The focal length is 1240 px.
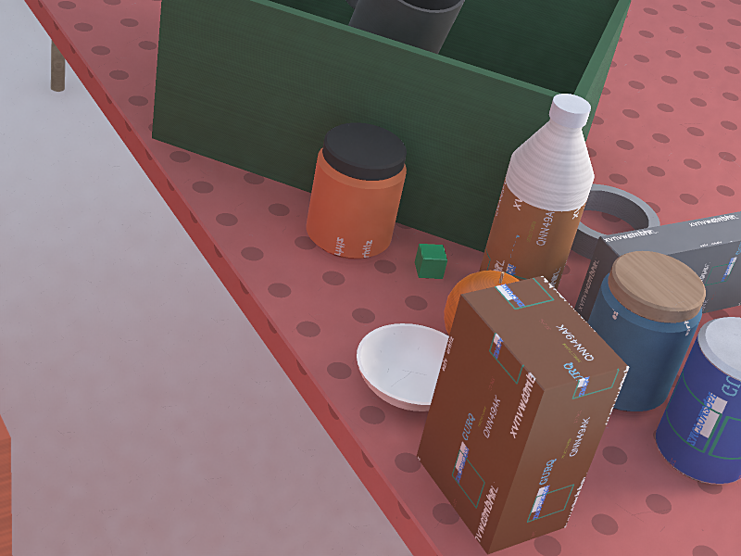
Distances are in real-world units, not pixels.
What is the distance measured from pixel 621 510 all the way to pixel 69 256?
140.1cm

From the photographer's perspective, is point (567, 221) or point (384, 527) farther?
point (384, 527)

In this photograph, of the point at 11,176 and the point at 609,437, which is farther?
the point at 11,176

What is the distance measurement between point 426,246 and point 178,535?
2.519 feet

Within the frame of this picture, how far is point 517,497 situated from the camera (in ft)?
2.68

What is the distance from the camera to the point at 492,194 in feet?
3.58

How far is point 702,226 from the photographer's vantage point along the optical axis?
1070 millimetres

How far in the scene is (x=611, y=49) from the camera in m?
1.18

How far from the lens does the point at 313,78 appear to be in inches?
42.84

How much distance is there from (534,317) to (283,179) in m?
0.41

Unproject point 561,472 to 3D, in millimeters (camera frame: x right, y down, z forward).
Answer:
(127, 129, 826)

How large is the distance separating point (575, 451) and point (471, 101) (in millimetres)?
353

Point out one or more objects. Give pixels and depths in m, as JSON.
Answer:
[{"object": "jar", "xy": [357, 190], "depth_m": 1.035}]

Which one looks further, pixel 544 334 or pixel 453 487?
pixel 453 487

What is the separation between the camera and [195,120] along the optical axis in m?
1.16

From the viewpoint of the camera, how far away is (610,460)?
0.94 meters

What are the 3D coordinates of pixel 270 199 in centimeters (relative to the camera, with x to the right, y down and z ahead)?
(-9.2, -7.2, 113.6)

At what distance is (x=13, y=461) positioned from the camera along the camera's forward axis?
173.0cm
